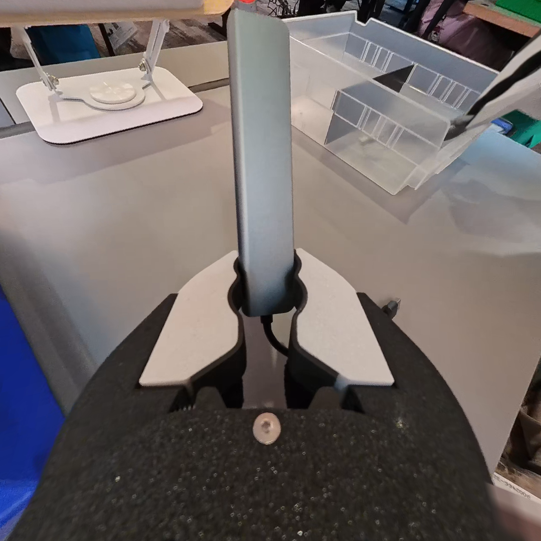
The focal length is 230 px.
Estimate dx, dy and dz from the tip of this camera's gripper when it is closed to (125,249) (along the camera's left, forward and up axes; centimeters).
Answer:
(14.3, 8.3, 1.1)

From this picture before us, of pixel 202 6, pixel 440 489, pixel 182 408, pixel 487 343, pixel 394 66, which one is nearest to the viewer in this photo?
pixel 440 489

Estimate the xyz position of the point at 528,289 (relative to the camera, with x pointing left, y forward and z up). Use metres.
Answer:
(-0.294, 0.259, -0.022)

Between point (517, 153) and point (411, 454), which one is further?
point (517, 153)

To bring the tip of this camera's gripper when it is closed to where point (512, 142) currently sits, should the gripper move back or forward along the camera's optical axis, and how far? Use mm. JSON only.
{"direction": "forward", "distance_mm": 292}

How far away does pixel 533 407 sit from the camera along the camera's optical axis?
9.24 inches

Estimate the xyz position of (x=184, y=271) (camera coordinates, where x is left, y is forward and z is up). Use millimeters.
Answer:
(84, 222, -1)

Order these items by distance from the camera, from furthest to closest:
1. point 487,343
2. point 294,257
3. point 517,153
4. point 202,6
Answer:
point 517,153
point 202,6
point 487,343
point 294,257

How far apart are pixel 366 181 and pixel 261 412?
0.346 meters

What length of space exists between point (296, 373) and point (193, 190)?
0.261m

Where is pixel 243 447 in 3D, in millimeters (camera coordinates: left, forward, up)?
(6, 46, -36)

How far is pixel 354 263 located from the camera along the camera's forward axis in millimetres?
250

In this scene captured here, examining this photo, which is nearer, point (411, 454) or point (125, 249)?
point (411, 454)

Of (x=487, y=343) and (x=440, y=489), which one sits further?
(x=487, y=343)

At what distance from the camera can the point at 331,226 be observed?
273 millimetres

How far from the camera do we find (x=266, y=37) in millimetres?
102

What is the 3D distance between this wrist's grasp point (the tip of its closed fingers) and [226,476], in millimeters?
112

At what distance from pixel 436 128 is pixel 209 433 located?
1.040ft

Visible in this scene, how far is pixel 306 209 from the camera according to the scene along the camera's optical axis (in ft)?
0.928

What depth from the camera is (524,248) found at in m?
0.292

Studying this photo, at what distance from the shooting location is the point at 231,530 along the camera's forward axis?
0.037 metres

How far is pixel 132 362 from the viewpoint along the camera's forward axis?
0.218 ft

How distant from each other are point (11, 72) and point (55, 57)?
70.67 inches

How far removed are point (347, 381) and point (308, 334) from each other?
18 millimetres

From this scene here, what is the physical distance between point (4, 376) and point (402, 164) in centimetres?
40.0

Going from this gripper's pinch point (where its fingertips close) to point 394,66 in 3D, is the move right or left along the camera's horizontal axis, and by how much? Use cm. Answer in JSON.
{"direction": "right", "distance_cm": 21.2}

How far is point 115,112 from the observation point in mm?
330
